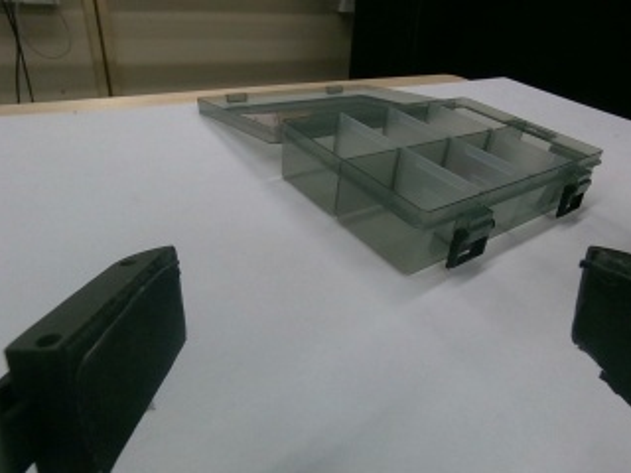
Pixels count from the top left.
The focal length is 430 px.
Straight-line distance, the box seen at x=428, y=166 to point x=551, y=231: 4.0 inches.
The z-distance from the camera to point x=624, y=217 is 12.1 inches.
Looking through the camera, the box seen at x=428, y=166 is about 9.8 inches away.
